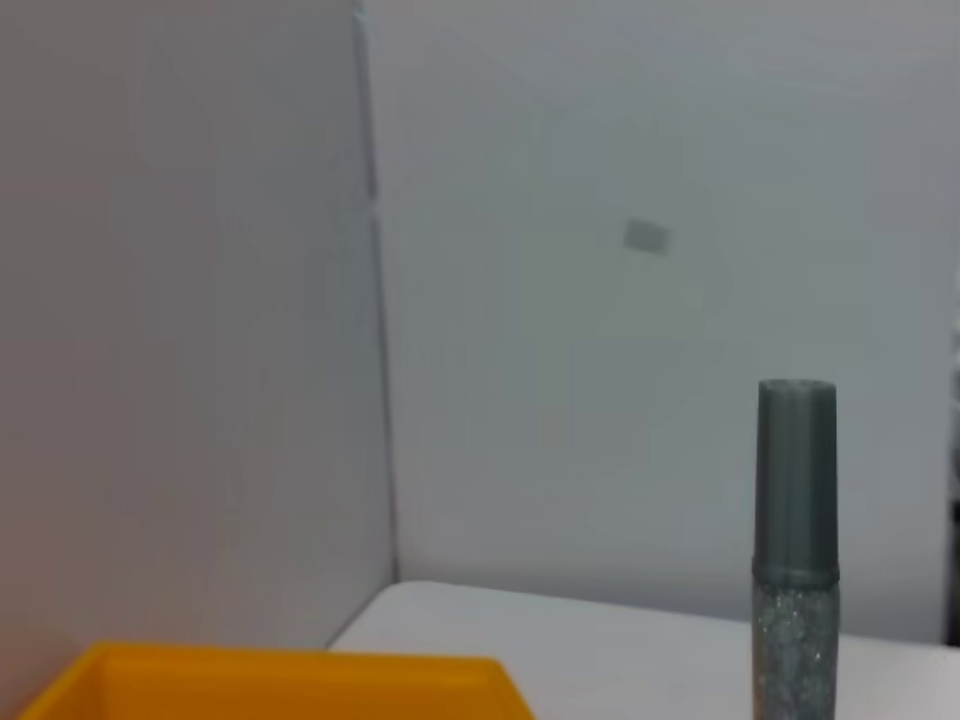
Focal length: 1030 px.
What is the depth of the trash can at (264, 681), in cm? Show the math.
Actual size ≈ 19.0 cm
Edges: (56, 681), (510, 681)
Size in pixels = 510 - 56 = 454 px
Distance from the camera = focal length · actual size / size in pixels = 1030 · 19.0 / 454 = 43.1 cm
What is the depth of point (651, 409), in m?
0.73
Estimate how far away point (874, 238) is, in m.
0.68
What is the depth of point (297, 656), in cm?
45.5
